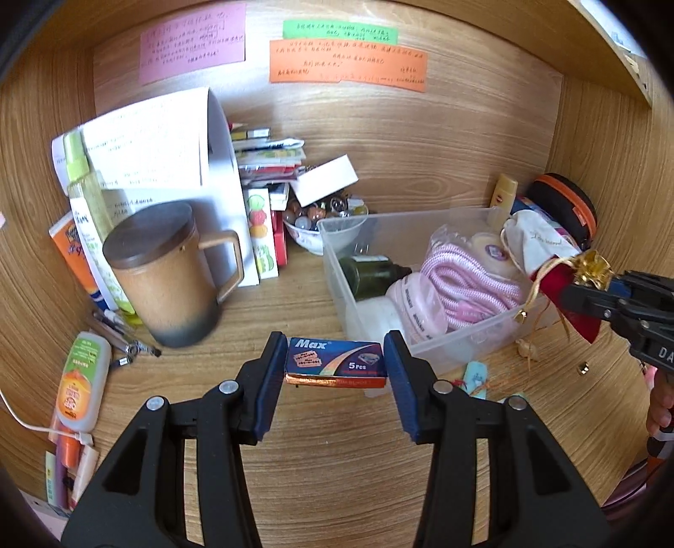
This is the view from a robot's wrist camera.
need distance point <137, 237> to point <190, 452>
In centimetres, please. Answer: approx. 17.0 cm
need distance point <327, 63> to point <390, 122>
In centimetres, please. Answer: approx. 11.9 cm
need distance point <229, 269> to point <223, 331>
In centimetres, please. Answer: approx. 6.2 cm
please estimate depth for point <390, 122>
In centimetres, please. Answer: approx. 30.6 cm
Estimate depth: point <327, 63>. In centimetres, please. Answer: approx. 24.0 cm
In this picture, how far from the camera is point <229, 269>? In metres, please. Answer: approx. 0.246 m
